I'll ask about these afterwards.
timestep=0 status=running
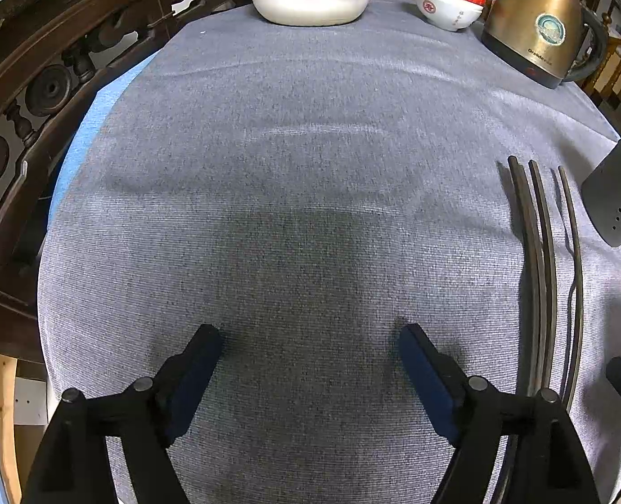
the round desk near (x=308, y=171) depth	15.6 centimetres
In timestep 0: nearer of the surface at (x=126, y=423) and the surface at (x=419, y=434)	the surface at (x=126, y=423)
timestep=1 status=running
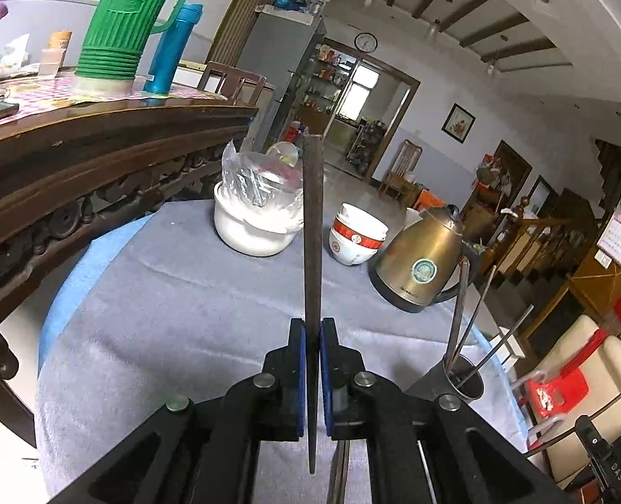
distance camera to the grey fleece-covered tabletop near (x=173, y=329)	30.1 centimetres
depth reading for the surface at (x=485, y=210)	426.5 centimetres
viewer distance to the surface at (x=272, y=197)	43.2 centimetres
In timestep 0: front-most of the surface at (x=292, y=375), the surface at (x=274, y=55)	the surface at (x=292, y=375)
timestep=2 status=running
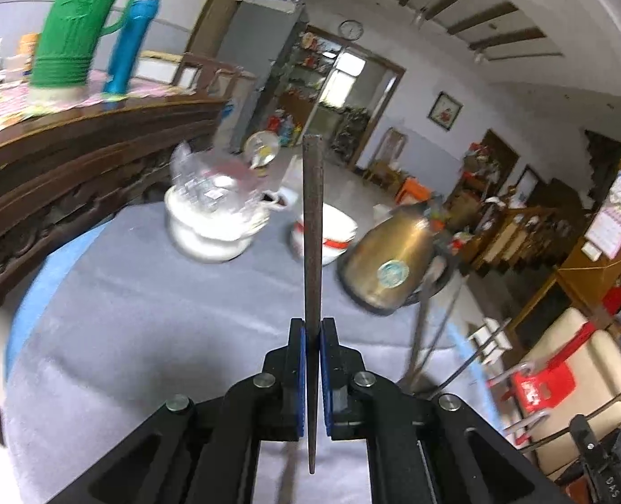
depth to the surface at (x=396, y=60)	357.0 centimetres
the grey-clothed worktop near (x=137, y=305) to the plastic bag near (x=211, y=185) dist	20.4 centimetres
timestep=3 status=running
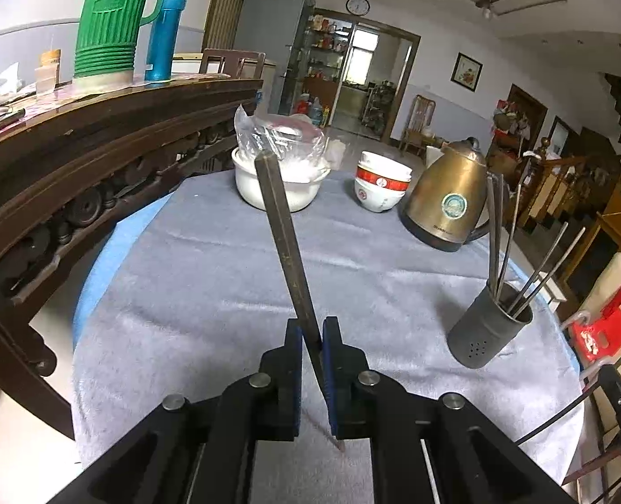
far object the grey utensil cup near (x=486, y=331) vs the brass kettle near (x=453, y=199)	the brass kettle
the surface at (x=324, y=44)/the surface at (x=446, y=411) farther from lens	the surface at (x=324, y=44)
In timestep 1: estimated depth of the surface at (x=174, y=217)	47.9 centimetres
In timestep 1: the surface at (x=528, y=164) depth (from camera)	397.1 centimetres
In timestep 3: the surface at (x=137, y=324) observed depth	25.0 centimetres
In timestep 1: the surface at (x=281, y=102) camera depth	255.8 centimetres
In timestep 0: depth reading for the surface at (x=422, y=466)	9.2 centimetres
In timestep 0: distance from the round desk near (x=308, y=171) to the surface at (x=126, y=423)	14.8 centimetres
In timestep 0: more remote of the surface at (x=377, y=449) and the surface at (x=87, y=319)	the surface at (x=87, y=319)
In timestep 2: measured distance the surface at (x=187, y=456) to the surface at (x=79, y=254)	42.4 centimetres
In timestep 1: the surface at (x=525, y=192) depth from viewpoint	425.9 centimetres
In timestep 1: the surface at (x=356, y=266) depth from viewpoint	63.7 centimetres
